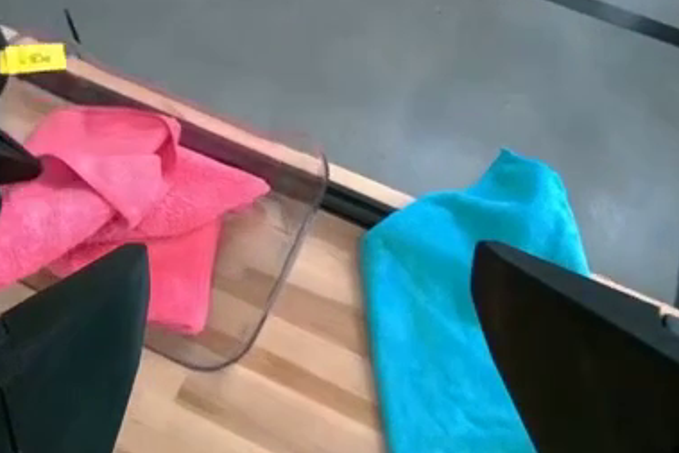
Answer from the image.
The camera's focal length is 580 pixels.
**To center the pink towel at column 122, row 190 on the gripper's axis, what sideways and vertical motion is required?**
11.6 cm to the left, 11.4 cm down

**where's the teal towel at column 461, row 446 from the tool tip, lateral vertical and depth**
12.8 cm to the right, 27.0 cm down, 21.5 cm forward

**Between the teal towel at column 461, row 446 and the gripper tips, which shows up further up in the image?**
the gripper tips

